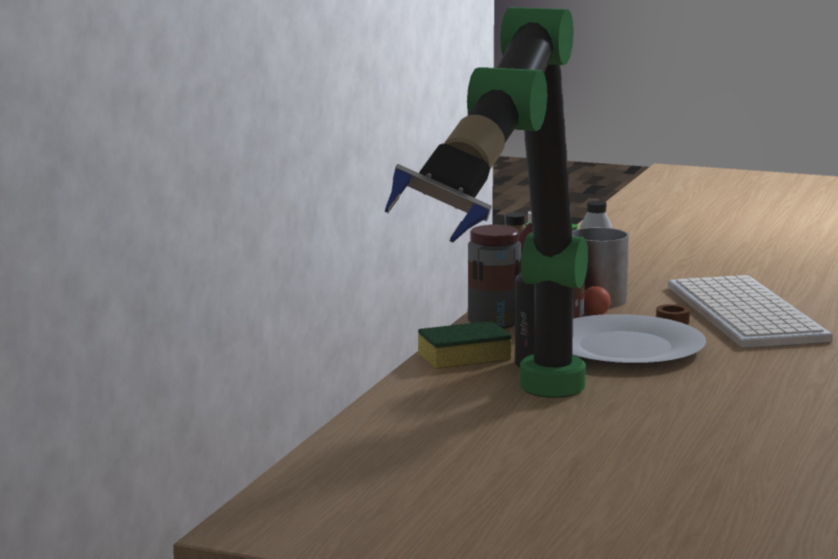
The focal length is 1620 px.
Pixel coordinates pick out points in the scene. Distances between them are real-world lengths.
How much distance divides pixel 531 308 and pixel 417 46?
1.095 m

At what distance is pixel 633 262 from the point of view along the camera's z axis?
260.5 centimetres

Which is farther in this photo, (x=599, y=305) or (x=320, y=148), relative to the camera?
(x=320, y=148)

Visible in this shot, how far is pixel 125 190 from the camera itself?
2.122m

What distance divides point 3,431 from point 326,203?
3.027 ft

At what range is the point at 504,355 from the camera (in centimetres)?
212.7

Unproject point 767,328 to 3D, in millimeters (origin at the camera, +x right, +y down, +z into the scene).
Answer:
(474, 67, 2204)

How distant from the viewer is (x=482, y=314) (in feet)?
7.399

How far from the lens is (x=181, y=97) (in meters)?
2.234

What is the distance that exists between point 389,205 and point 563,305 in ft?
1.659

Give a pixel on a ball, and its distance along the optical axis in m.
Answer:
[596, 300], 2.297 m

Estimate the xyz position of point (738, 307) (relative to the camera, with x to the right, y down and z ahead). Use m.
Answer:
(0.454, 0.039, 2.307)

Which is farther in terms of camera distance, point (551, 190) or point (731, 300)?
point (731, 300)

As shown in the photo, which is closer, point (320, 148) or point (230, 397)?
point (230, 397)

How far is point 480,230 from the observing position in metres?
2.256

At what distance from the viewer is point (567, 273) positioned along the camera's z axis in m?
1.949

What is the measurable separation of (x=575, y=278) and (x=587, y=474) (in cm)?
28.9

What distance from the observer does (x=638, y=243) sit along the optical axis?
272.4 cm
